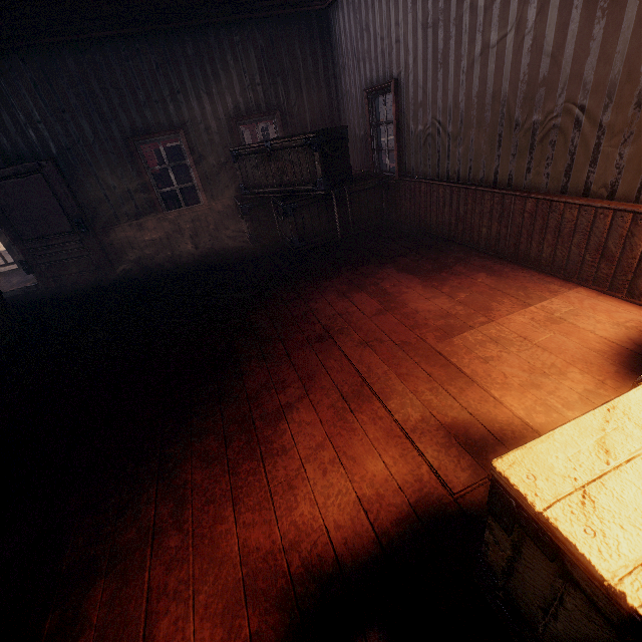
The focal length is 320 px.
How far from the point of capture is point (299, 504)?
1.97m

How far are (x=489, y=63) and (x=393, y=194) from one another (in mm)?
2673

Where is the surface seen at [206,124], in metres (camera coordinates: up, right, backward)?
(3.97, -2.33, -6.50)

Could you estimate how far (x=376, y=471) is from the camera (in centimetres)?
206

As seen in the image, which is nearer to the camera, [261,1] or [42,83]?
[42,83]

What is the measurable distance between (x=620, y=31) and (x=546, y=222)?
61.9 inches

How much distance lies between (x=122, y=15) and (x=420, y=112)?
5158 millimetres

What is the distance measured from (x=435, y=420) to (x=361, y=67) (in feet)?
21.3

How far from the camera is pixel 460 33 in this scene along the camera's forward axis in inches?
150

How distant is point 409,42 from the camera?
4.62m

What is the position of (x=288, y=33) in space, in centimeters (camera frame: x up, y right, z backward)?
(564, -64, -630)

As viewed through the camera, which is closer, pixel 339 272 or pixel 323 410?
pixel 323 410

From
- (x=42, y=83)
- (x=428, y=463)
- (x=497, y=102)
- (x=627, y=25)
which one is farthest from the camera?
(x=42, y=83)

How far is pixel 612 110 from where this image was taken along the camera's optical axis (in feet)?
8.97

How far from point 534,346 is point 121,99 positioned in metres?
7.64

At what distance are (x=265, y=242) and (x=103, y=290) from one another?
10.3 feet

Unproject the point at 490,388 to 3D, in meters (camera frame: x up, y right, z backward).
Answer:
(-0.52, 1.30, -2.47)

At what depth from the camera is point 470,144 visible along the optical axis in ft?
13.8

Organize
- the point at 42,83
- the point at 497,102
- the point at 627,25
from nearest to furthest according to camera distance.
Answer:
the point at 627,25 → the point at 497,102 → the point at 42,83

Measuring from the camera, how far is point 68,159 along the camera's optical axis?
6012 millimetres

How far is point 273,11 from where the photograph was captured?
6.01 meters

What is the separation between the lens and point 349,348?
10.4ft

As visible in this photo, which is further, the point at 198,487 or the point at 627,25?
the point at 627,25
